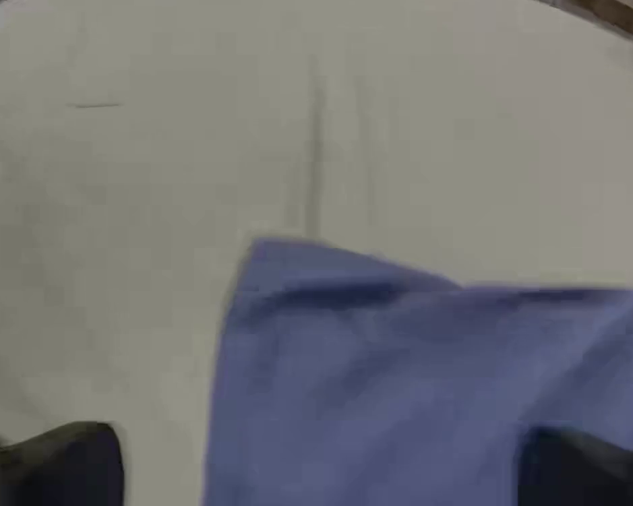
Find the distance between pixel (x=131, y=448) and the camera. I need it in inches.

6.9 inches, roughly.

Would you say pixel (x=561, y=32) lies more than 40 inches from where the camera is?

No.

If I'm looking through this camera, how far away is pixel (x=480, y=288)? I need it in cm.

That's 24.4 centimeters.

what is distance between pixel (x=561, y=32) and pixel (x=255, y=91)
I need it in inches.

It's about 30.5 inches.

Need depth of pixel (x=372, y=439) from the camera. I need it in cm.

Looks like 18.3 centimeters.

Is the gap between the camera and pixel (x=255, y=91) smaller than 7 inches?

No.

